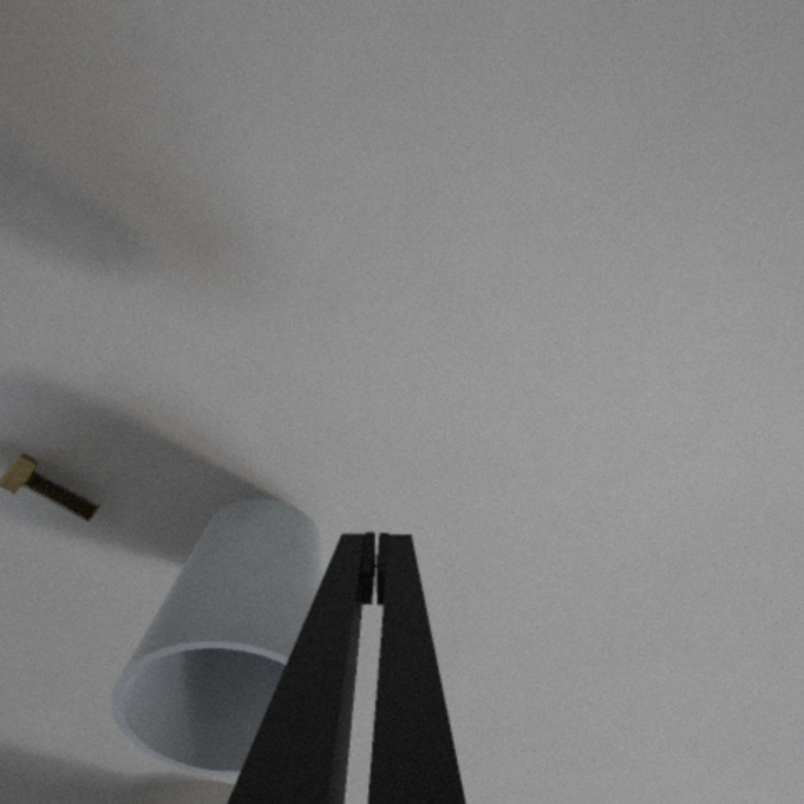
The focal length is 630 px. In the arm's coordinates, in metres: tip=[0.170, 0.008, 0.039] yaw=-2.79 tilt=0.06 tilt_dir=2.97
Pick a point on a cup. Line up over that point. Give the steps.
Cup: pixel (230, 607)
Going straight down, the gripper lands at: (379, 392)
Offset right in the picture: about -0.046 m
Offset up in the picture: about -0.038 m
Picture right, in the arm's axes = (cos(yaw), sin(yaw)) = (cos(-2.79), sin(-2.79)) = (-0.939, -0.344)
Picture up, in the arm's axes = (-sin(yaw), cos(yaw)) = (0.344, -0.939)
Move = offset right * picture right + offset up * picture up = -0.046 * (-0.939, -0.344) + (-0.038) * (0.344, -0.939) = (0.030, 0.052) m
New position = tip + move = (0.170, 0.008) + (0.030, 0.052) = (0.200, 0.060) m
Distance to move = sqrt(0.030^2 + 0.052^2) = 0.060 m
Lined up before moving (within 0.02 m)? 0.060 >= 0.02, so no
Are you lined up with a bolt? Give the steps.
Bolt: pixel (46, 486)
Going straight down, the gripper lands at: (379, 392)
Offset right in the picture: about -0.124 m
Offset up in the picture: about -0.033 m
Picture right, in the arm's axes = (cos(yaw), sin(yaw)) = (cos(-2.79), sin(-2.79)) = (-0.939, -0.344)
Picture up, in the arm's axes = (-sin(yaw), cos(yaw)) = (0.344, -0.939)
Move = offset right * picture right + offset up * picture up = -0.124 * (-0.939, -0.344) + (-0.033) * (0.344, -0.939) = (0.105, 0.074) m
New position = tip + move = (0.170, 0.008) + (0.105, 0.074) = (0.275, 0.082) m
Distance to move = sqrt(0.105^2 + 0.074^2) = 0.128 m
Lined up (within 0.02 m)? 0.128 >= 0.02, so no
